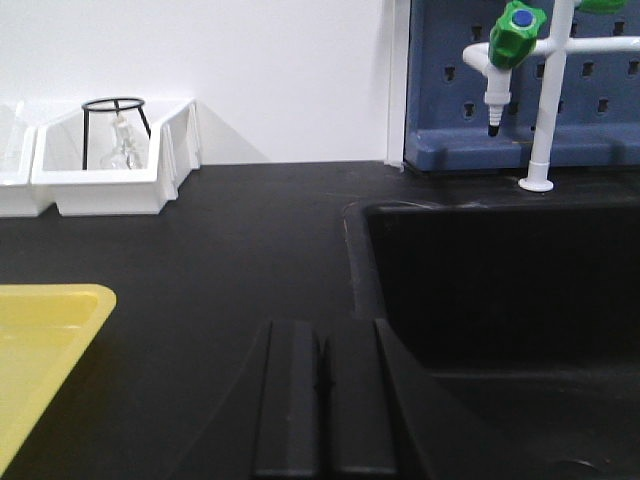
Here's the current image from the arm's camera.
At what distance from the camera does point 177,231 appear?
Around 60.1 cm

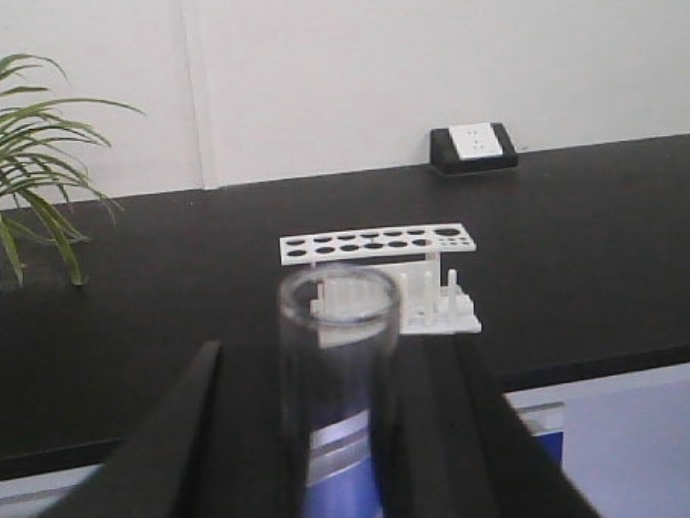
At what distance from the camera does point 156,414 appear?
Around 9.5 cm

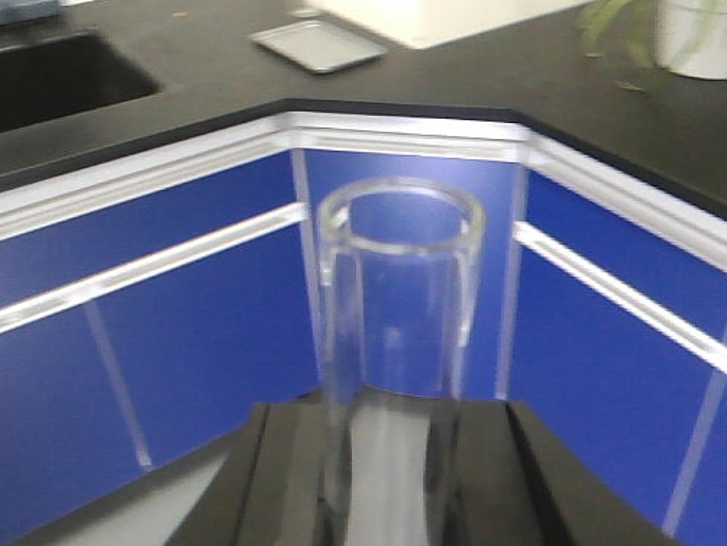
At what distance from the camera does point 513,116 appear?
Around 105.7 cm

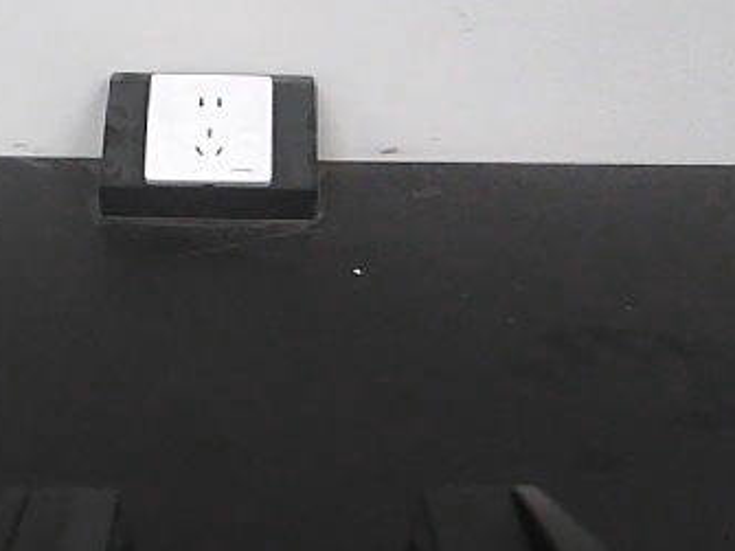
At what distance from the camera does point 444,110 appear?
Around 78.9 cm

